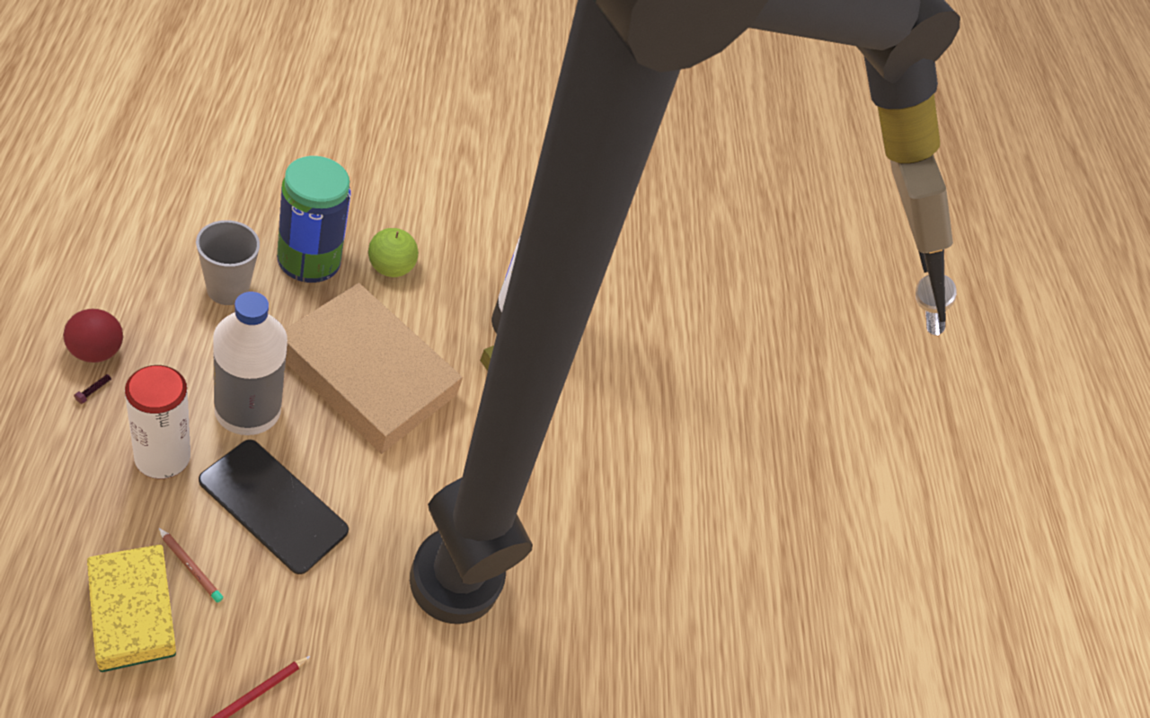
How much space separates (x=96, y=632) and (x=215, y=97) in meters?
0.74

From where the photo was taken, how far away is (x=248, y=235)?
43.69 inches

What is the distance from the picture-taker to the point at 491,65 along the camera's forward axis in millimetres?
1516

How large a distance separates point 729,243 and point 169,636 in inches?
35.64

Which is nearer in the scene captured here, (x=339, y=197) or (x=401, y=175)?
(x=339, y=197)

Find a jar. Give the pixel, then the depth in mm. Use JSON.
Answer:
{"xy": [313, 218], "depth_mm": 1091}

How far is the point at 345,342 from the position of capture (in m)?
1.11

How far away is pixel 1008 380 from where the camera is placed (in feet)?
4.71

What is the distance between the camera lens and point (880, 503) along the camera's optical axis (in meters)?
1.24

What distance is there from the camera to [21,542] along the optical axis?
3.036 ft

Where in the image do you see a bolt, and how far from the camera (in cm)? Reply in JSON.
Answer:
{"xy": [930, 305], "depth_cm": 97.1}

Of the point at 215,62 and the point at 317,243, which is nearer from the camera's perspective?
the point at 317,243

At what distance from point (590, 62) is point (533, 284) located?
0.17 metres

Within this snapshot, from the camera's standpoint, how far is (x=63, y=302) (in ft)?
3.54

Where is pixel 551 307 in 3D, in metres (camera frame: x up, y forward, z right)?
(0.031, 0.589, -0.014)

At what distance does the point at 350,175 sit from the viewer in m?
1.30

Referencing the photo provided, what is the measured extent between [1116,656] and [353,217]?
108.9 cm

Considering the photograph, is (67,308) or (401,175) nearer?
(67,308)

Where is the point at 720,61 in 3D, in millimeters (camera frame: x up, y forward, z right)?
(509, 1692, 248)
